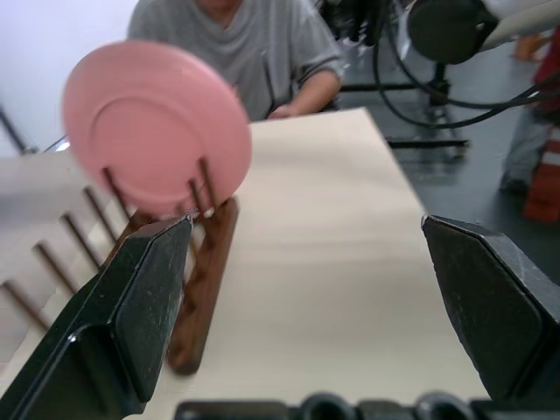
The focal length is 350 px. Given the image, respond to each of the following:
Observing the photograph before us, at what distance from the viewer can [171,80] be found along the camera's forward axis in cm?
30.1

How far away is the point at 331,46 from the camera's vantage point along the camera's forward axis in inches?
37.43

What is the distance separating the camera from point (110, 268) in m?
0.071

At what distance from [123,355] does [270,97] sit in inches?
37.54

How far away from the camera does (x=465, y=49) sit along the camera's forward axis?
0.293 meters

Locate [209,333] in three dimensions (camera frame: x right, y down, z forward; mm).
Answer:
(-56, 101, 282)

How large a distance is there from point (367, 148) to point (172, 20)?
26.07 inches

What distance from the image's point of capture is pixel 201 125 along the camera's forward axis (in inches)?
12.67

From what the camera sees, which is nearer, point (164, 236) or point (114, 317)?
point (114, 317)

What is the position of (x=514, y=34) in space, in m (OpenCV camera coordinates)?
(0.192, -0.144, 0.275)

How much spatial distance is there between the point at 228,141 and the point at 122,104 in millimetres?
101

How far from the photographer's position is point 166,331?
0.267 ft

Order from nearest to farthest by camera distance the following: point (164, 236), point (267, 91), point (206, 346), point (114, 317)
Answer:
point (114, 317)
point (164, 236)
point (206, 346)
point (267, 91)

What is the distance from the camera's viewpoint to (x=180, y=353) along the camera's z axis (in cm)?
26.2

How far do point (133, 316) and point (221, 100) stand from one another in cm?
28.1

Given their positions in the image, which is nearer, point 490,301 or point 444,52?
point 490,301

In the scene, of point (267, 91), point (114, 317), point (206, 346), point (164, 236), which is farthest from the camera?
point (267, 91)

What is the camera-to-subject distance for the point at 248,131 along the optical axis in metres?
0.345

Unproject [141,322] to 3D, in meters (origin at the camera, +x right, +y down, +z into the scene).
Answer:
(-0.028, 0.022, 0.069)

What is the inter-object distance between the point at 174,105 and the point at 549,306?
0.311m

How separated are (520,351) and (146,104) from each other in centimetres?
32.5

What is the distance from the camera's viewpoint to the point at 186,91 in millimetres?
306
